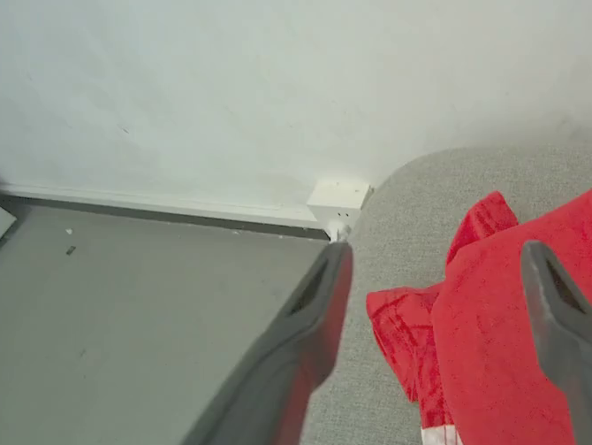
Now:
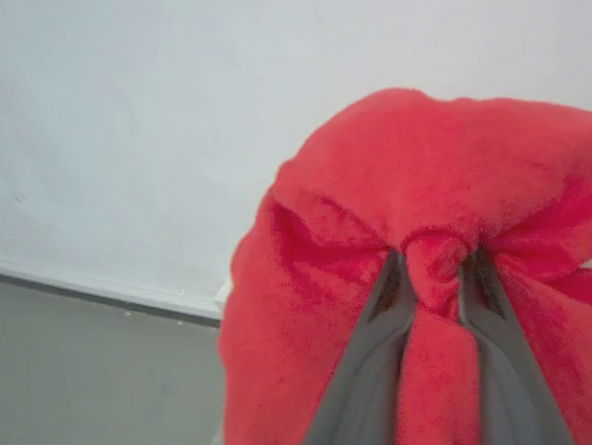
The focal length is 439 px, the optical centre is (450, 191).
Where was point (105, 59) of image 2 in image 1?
out of view
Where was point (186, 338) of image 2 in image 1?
[288, 248]
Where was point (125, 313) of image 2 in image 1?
[234, 232]
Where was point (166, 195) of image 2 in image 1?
[250, 108]
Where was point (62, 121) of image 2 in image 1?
[148, 46]
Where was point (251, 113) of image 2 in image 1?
[312, 1]
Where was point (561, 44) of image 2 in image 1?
out of view
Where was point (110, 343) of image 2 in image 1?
[224, 258]
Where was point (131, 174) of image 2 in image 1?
[216, 92]
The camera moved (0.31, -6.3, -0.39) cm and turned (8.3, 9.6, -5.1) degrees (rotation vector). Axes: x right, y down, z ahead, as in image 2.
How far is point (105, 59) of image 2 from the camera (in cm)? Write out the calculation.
Same point in image 1: out of view, so can't triangulate
Depth ≈ 42.6 cm
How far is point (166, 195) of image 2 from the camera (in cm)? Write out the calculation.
Same point in image 1: (250, 108)
Lens distortion: small
Corrected for the turn = (250, 108) rotated by (-8.3, -9.6, 5.1) degrees = (165, 146)
Parallax in y = 146 - 195 = -49 px
Pixels from centre = 146 - 191 = -45 px
Depth = (focal length × move down - pixels from centre × move ahead) / parallax = (439 × (-6.3) - (-45) × (-0.39)) / (-49) = (-2765.7 - 17.55) / (-49) = -2783.25 / (-49) = 56.8 cm
